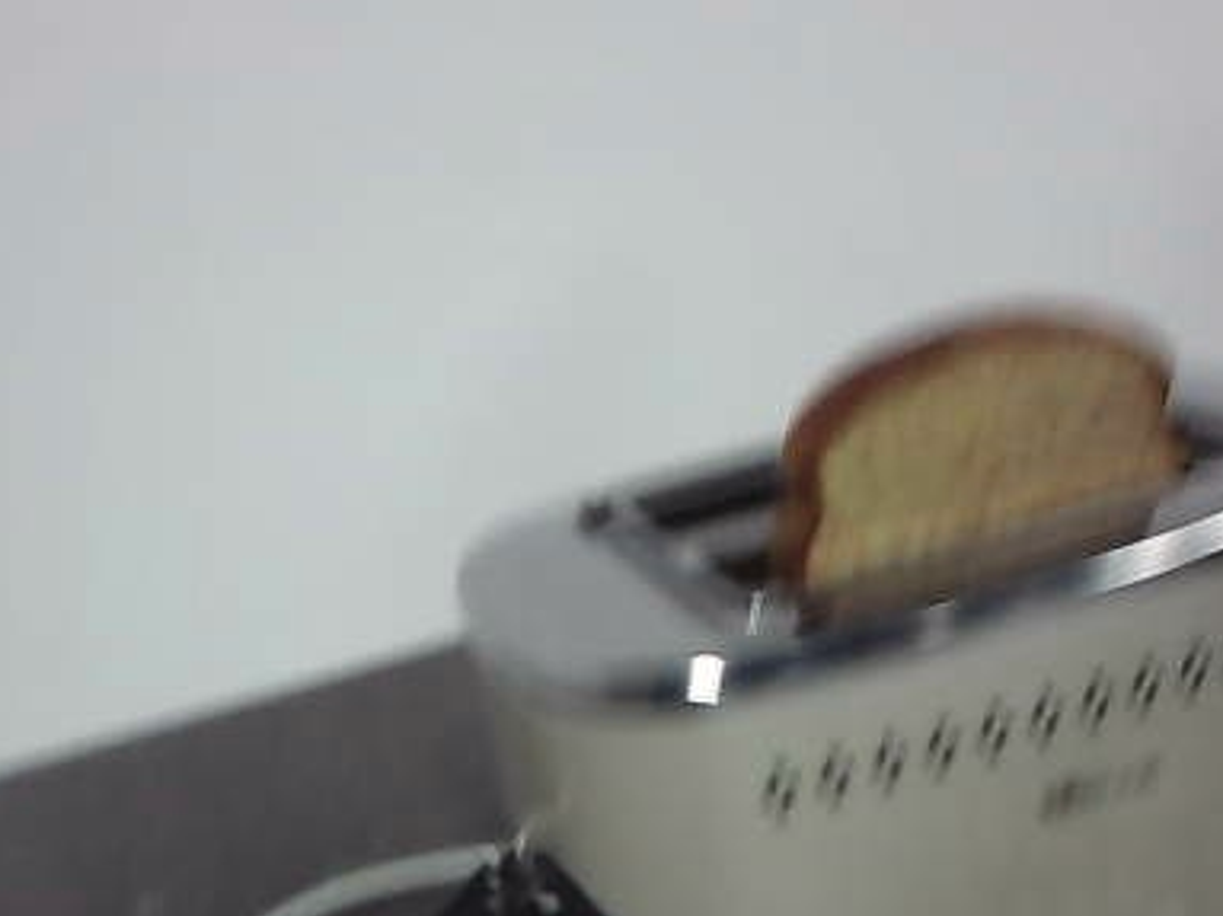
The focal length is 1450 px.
Would the toaster be right of centre in a horizontally flipped copy of this image? Answer in JSON. -> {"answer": "no"}
Suppose the toaster gets nudged to the left in the picture; would it end up more centred? Answer in JSON. -> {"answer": "yes"}
